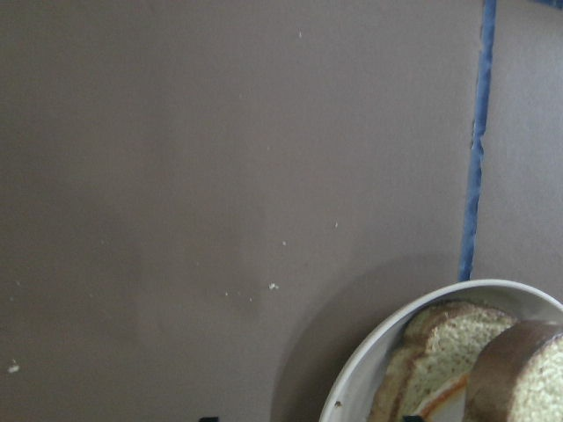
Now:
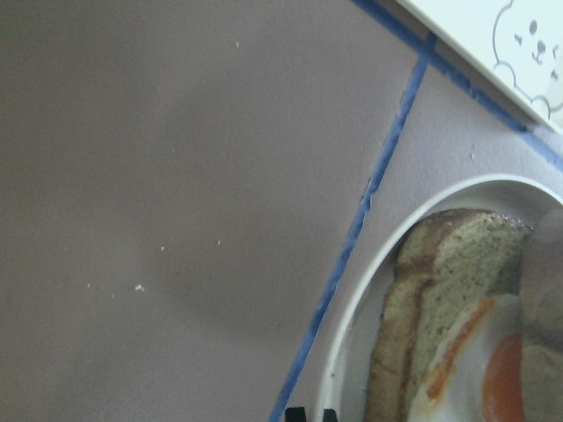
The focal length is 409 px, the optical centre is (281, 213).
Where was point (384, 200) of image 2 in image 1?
[497, 141]
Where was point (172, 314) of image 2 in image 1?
[315, 306]
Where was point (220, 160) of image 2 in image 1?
[318, 144]
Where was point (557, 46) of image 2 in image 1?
out of view
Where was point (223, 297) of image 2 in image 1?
[359, 280]
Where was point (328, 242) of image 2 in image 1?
[450, 199]
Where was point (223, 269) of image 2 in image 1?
[350, 251]
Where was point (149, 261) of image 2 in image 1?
[280, 258]
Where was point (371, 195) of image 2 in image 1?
[481, 139]
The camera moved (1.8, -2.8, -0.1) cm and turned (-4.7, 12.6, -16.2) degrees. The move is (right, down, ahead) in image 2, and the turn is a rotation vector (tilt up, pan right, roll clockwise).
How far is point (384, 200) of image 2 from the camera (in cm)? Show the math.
Match in image 1: (497, 141)
Lens distortion: small
Without the rotation = (497, 141) rotated by (4.7, -12.6, 16.2) degrees = (410, 161)
Disparity in y = 161 - 200 = -39 px
Pixels from centre = 161 - 213 = -52 px
Depth = (focal length * move down - pixels from centre * move ahead) / disparity = (409 * (-2.8) - (-52) * (-0.1)) / (-39) = (-1145.2 - 5.2) / (-39) = -1150.4 / (-39) = 29.5 cm
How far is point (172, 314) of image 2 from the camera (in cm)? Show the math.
Match in image 1: (315, 306)
Lens distortion: small
Without the rotation = (315, 306) rotated by (4.7, -12.6, 16.2) degrees = (203, 266)
Disparity in y = 266 - 314 = -48 px
Pixels from centre = 266 - 213 = 53 px
Depth = (focal length * move down - pixels from centre * move ahead) / disparity = (409 * (-2.8) - 53 * (-0.1)) / (-48) = (-1145.2 - (-5.3)) / (-48) = -1139.9 / (-48) = 23.7 cm
